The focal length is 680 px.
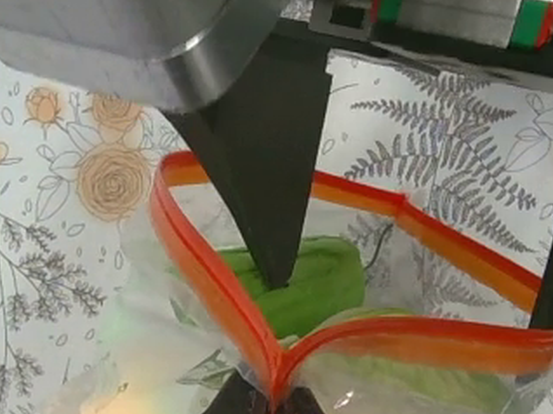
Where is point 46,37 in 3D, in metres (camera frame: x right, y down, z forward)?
(-0.030, -0.022, 0.091)

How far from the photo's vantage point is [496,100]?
337mm

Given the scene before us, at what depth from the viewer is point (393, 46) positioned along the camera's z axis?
4.74 inches

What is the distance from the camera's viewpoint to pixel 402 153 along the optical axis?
1.107ft

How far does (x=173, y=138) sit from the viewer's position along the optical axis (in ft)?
1.15

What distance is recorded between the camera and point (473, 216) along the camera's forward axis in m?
0.33

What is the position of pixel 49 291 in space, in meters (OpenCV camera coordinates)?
(-0.116, 0.043, 0.346)

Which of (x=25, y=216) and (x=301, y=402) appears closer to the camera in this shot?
(x=301, y=402)

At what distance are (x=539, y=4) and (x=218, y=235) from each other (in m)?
0.24

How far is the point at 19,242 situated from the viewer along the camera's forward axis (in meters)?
0.35

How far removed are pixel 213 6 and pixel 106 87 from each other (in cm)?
2.1

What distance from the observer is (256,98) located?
19.5 centimetres

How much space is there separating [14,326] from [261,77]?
0.22 meters

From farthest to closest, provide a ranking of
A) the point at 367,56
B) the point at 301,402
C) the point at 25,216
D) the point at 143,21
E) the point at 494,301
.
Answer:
the point at 25,216, the point at 494,301, the point at 367,56, the point at 301,402, the point at 143,21

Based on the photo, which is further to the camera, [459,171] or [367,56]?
[459,171]

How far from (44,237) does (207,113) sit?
0.662 feet

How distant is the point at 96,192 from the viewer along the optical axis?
13.83 inches

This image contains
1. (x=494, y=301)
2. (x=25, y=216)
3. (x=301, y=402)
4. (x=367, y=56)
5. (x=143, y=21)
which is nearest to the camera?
(x=143, y=21)

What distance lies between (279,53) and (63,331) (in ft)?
0.68

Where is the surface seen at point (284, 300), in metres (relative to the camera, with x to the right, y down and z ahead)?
(0.003, 0.033, 0.241)

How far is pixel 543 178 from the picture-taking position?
32.9cm

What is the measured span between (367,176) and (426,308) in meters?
0.07

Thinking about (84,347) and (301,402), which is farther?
(84,347)
